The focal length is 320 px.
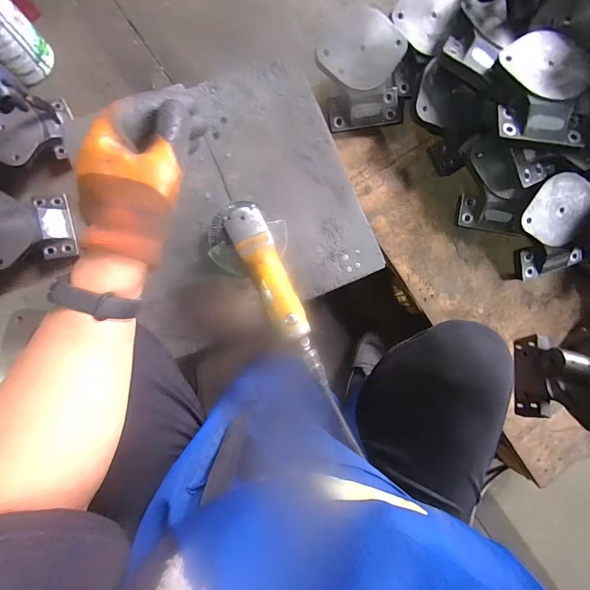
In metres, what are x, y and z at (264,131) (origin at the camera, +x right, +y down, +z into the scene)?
(-0.045, -0.242, 0.464)

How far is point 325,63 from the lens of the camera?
59.1cm

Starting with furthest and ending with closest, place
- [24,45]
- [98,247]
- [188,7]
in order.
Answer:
[188,7] → [24,45] → [98,247]

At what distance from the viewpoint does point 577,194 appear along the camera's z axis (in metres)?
0.590

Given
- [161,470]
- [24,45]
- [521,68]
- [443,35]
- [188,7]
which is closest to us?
[161,470]

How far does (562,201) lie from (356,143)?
0.413 m

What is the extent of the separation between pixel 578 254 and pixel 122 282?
2.718 feet

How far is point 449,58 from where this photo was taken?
1.798 ft

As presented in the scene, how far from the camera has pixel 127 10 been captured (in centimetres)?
75.8

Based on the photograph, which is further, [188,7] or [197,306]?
[188,7]

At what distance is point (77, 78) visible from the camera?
762 mm

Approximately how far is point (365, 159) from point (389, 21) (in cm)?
24.1

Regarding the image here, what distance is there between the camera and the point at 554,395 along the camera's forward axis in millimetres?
523

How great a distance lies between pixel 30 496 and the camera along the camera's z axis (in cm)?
21.5

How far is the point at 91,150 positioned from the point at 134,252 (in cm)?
7.6

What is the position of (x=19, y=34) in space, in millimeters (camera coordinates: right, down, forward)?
(-569, -540, 662)

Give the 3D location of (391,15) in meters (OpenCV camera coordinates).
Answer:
(0.185, -0.536, 0.595)

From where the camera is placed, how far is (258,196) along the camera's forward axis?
462 millimetres

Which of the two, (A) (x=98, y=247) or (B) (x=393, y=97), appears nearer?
(A) (x=98, y=247)

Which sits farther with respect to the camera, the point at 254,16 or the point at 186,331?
the point at 254,16

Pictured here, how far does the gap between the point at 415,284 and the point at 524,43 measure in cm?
44.4

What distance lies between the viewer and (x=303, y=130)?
465 millimetres

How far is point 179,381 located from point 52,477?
154mm
